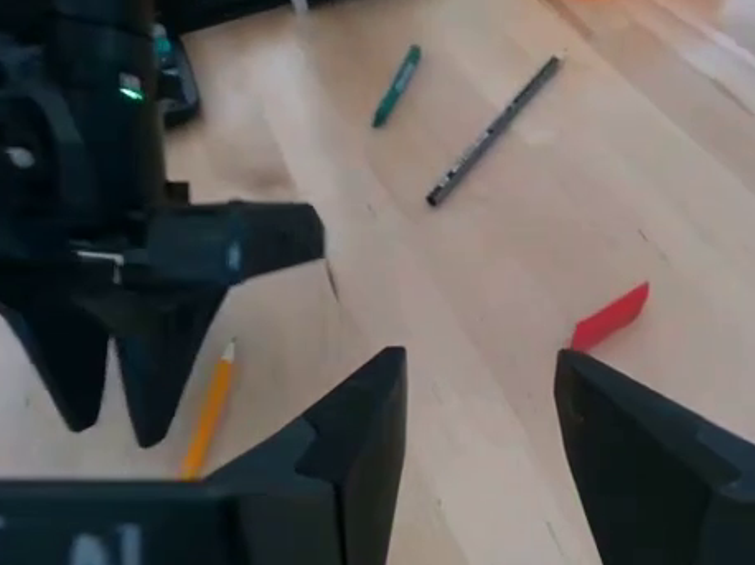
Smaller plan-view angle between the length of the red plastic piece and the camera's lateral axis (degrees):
30 degrees
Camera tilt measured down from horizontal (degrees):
55 degrees
